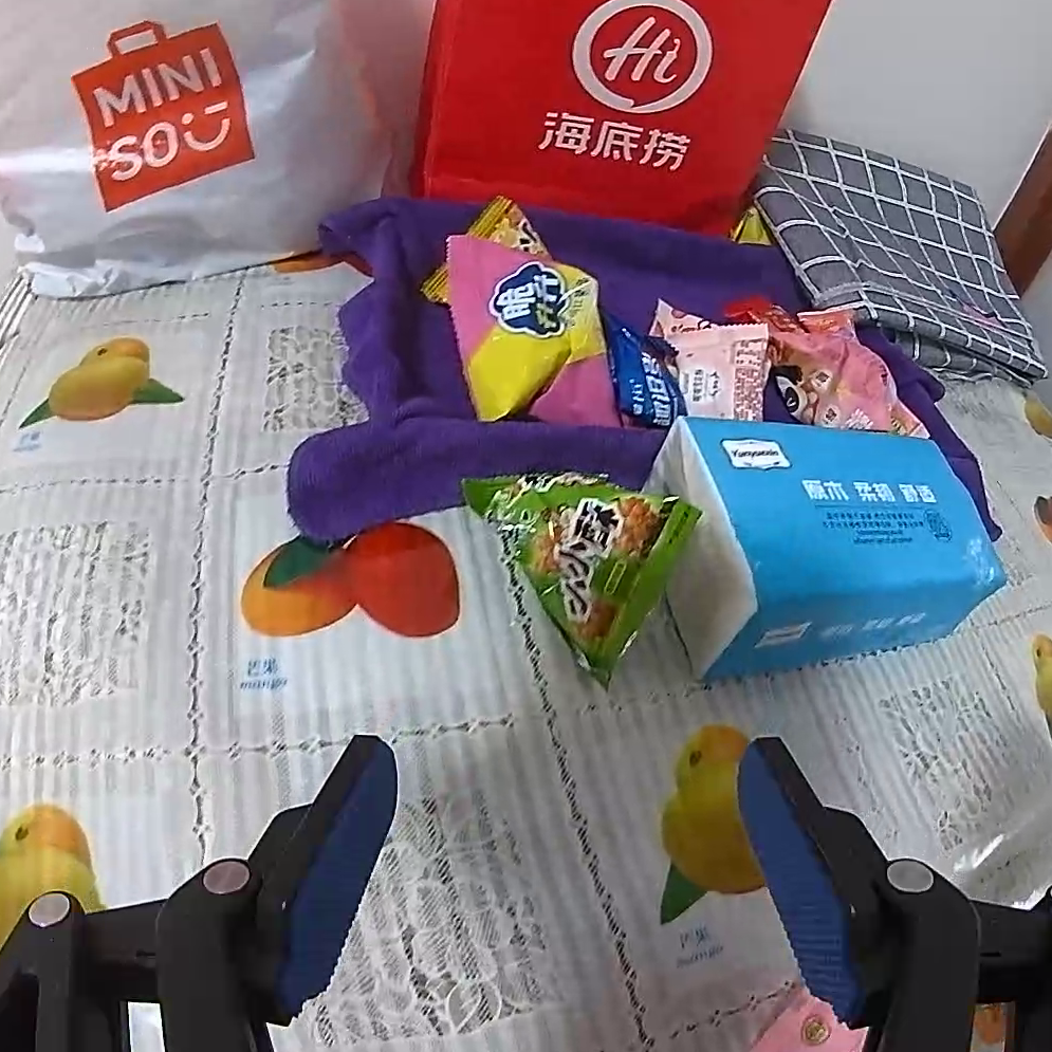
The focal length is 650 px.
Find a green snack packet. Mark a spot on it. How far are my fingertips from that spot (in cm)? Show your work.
Where the fingertips would meet: at (566, 751), depth ≈ 13.1 cm
Green snack packet: at (587, 566), depth ≈ 22.2 cm
Forward = object depth - fingertip depth = 22.2 - 13.1 = 9.1 cm
Right of the fingertips ≈ 0.7 cm
Down from the fingertips ≈ -4.0 cm
Straight-line distance = sqrt(forward^2 + right^2 + down^2) = sqrt(9.1^2 + 0.7^2 + (-4.0)^2) = 10.0 cm
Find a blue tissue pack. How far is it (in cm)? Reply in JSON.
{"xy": [844, 542], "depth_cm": 22.7}
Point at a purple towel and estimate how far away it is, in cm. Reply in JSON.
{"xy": [387, 437], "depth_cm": 23.1}
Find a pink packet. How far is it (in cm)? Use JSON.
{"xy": [807, 1037], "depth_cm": 17.4}
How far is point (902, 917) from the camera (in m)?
0.06
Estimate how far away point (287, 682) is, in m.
0.21
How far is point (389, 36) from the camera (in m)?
0.33
